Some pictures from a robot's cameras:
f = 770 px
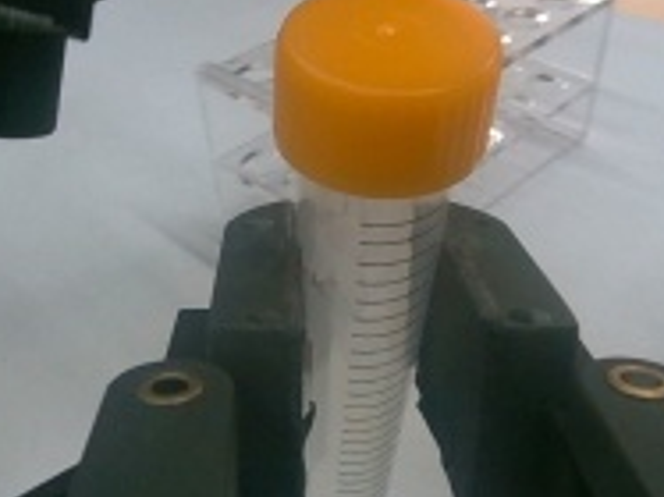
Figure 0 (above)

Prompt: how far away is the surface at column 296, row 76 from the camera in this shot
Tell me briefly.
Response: The surface at column 296, row 76 sits about 2.8 inches away.

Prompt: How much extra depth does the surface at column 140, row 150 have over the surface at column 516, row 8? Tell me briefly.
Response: Just about 2.4 inches.

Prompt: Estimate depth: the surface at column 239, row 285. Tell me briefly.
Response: 3.4 inches or so.

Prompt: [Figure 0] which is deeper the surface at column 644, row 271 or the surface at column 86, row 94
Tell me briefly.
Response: I think the surface at column 86, row 94.

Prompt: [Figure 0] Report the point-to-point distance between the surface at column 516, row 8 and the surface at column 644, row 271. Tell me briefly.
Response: approx 4.5 inches

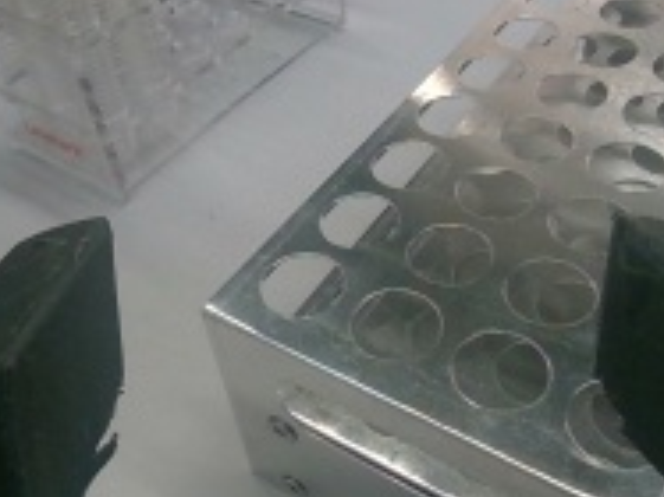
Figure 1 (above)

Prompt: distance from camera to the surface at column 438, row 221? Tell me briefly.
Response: 7.2 inches.

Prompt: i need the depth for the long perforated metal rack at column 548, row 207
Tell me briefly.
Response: 7.2 inches.

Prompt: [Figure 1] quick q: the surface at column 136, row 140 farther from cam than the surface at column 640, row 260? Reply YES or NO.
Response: YES

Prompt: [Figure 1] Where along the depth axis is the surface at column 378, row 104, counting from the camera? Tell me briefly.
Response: It's roughly 13.5 inches from the lens.

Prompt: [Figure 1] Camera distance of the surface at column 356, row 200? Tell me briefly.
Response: Roughly 7.6 inches.

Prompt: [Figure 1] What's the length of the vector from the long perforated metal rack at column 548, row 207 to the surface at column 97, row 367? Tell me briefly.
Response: The distance is about 4.8 inches.

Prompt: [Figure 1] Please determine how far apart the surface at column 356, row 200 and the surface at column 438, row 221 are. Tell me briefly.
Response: Close to 0.9 inches.

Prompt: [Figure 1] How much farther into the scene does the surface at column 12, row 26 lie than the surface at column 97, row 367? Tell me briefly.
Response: About 7.4 inches further away.

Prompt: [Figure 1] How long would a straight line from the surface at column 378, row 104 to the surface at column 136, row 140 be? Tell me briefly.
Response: 4.2 inches

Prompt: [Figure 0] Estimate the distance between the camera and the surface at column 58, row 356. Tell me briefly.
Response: The surface at column 58, row 356 sits about 10.7 inches away.

